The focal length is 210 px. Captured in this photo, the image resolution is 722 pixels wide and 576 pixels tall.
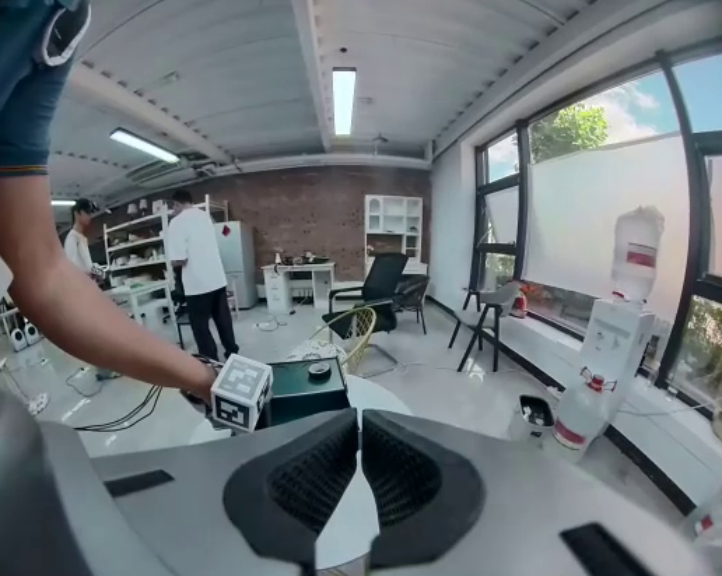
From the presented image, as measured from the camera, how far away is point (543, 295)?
6.380 ft

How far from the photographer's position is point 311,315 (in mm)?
3462

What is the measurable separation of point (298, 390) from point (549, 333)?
7.384 ft

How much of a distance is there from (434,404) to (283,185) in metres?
4.380

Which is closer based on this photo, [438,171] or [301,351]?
[301,351]

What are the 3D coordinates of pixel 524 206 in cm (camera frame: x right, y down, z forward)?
(192.8, -100.7, 208.8)

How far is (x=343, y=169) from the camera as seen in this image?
3901 millimetres

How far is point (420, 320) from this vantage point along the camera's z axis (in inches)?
123.93

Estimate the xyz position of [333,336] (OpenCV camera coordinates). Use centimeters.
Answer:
(-31.6, 55.8, 237.8)

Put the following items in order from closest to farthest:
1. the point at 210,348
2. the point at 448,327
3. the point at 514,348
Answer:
the point at 210,348 → the point at 514,348 → the point at 448,327

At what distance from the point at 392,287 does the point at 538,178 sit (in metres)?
2.196

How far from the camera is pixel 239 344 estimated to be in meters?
2.364

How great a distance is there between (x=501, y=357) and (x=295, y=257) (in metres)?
3.508

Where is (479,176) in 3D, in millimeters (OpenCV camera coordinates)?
(1874, -1804, 2947)

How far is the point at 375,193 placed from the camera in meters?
4.047

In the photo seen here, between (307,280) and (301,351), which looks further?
(307,280)

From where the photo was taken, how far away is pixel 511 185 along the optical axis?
2313 millimetres

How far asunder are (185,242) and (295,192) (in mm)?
3011

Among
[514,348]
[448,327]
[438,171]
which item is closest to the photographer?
[514,348]

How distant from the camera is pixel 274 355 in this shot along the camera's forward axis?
2.128 meters

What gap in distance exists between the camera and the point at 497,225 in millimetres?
2782

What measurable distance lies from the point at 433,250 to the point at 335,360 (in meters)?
4.020

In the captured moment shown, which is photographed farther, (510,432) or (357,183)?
(357,183)
